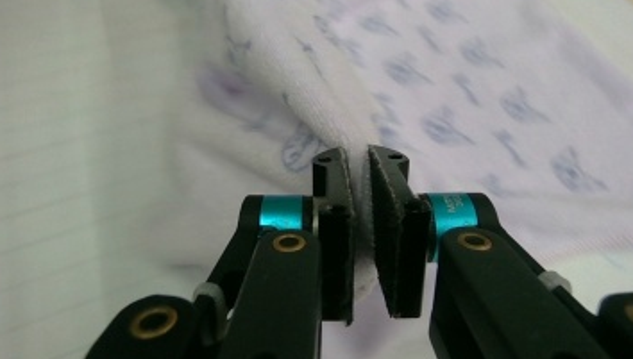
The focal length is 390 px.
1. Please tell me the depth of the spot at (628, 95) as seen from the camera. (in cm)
26.5 centimetres
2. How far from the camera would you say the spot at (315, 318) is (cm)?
5.5 centimetres
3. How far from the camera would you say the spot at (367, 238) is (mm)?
107 millimetres
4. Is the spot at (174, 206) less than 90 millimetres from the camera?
No
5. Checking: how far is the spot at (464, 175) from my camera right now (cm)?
22.3 centimetres
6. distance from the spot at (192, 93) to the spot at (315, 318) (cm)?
22.0 centimetres
